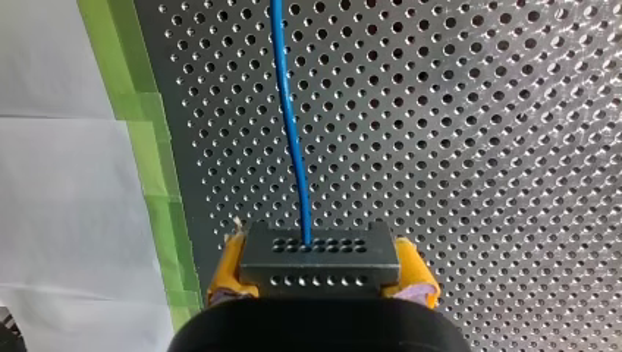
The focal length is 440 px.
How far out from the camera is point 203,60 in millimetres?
384

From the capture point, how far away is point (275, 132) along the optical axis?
407mm

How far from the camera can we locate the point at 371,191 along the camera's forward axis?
42.3 centimetres

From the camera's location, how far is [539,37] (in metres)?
0.34

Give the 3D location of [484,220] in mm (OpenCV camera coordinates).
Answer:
(165, 31, 425)

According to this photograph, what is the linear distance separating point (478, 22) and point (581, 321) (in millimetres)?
330

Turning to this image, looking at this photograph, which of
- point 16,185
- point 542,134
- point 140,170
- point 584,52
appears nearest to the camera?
point 584,52

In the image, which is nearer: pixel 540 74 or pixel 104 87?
pixel 540 74

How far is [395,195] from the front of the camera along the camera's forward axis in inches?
16.59

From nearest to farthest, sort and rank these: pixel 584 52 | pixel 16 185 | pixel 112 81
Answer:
pixel 584 52 < pixel 112 81 < pixel 16 185

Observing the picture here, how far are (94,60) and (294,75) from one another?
0.18 meters

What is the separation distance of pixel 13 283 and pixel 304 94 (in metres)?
0.49

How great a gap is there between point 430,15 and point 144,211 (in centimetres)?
34.1

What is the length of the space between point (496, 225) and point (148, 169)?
34.5 centimetres

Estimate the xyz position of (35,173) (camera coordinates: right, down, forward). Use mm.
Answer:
(-298, -16, 477)

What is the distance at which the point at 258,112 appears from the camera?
0.40m

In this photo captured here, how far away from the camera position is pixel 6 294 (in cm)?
61.0

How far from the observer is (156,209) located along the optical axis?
1.536ft

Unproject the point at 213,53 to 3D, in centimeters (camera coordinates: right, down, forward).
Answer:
(-8.5, -11.6, 38.0)

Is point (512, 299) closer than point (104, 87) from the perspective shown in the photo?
No

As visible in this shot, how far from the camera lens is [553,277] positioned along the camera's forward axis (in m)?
0.45

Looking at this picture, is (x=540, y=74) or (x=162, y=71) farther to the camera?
(x=162, y=71)

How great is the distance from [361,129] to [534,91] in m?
0.14
